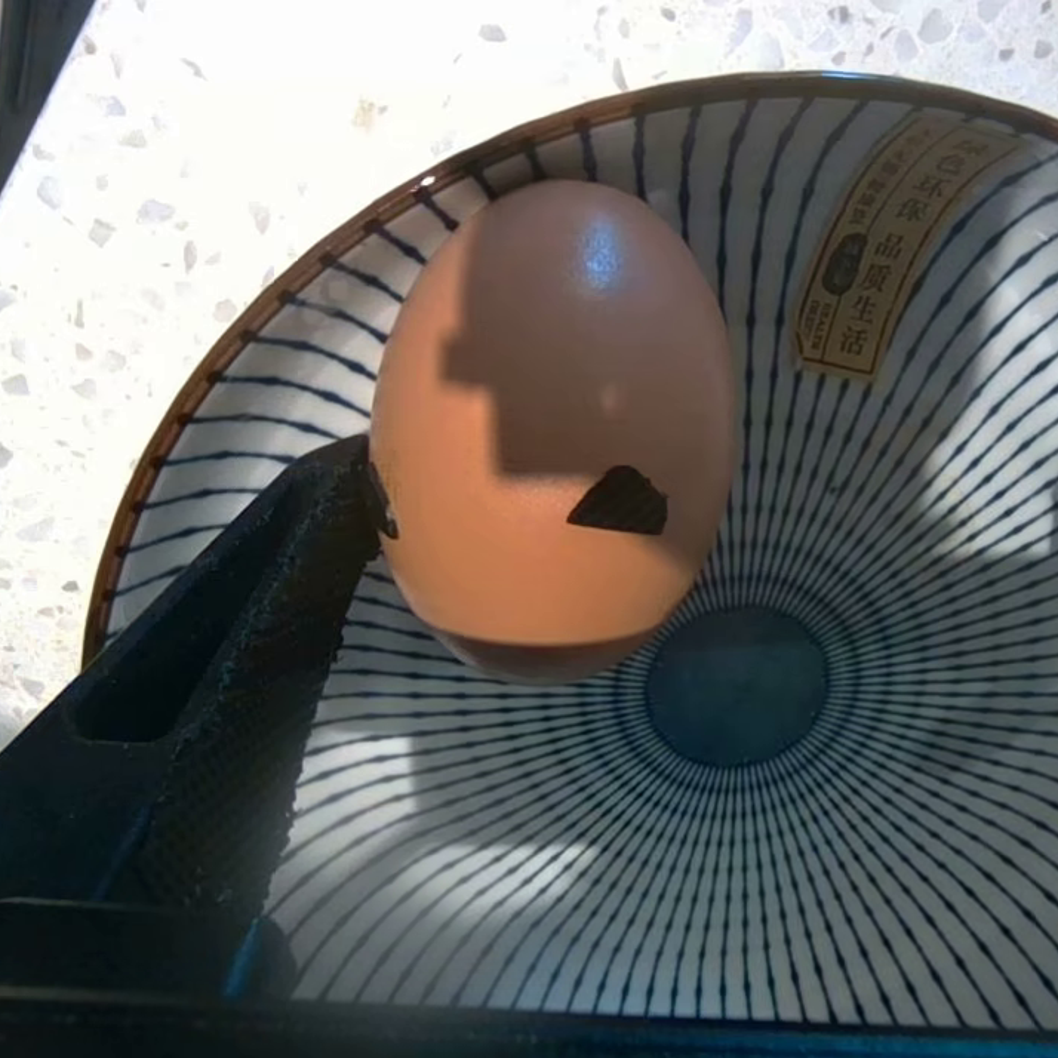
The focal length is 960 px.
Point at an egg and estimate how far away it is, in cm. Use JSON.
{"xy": [551, 430], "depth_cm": 9.5}
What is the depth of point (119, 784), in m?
0.073
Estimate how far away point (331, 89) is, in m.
0.132
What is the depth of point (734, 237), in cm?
13.0
